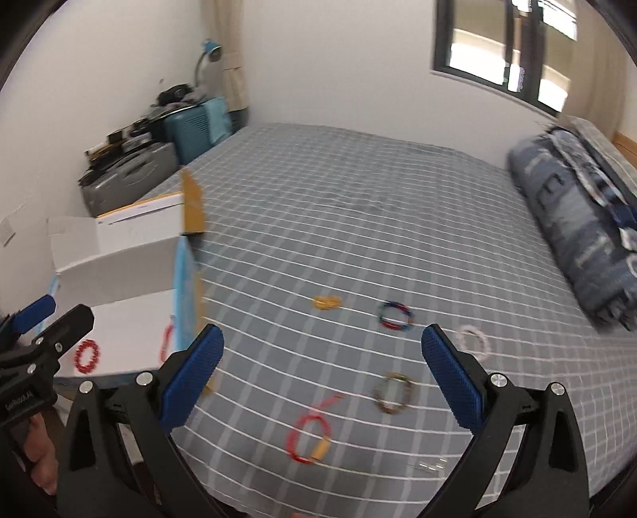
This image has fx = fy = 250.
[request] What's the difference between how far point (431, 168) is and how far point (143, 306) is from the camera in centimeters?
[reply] 51.1 centimetres.
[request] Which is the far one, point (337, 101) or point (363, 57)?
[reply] Point (337, 101).
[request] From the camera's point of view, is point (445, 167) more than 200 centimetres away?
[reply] No.
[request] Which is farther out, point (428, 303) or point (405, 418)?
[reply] Point (428, 303).
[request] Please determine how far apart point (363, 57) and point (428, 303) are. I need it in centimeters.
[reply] 109.7 centimetres.
